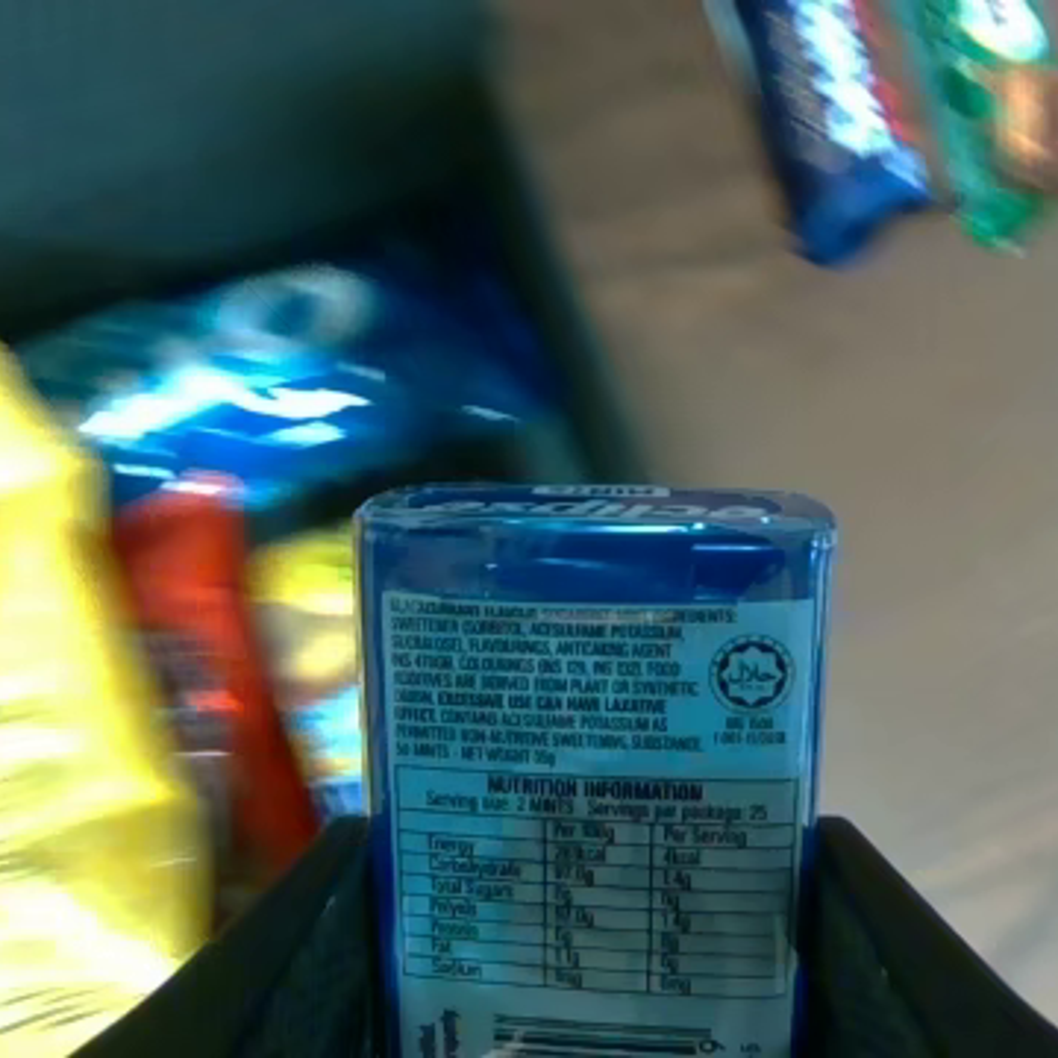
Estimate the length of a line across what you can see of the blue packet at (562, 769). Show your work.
Physical size ≈ 3.7 cm
Edge pixels: (367, 771), (814, 768)
Size in the image = √((814 - 367)² + (771 - 768)²) = 447 px
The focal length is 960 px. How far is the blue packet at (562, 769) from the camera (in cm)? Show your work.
Distance from the camera = focal length × physical size / size in the image = 960 × 3.7 / 447 = 7.9 cm
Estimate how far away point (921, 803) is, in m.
0.255
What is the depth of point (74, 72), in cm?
14.5
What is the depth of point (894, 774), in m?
0.254
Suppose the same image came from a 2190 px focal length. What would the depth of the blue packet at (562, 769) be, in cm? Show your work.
Distance from the camera = focal length × physical size / size in the image = 2190 × 3.7 / 447 = 18.1 cm
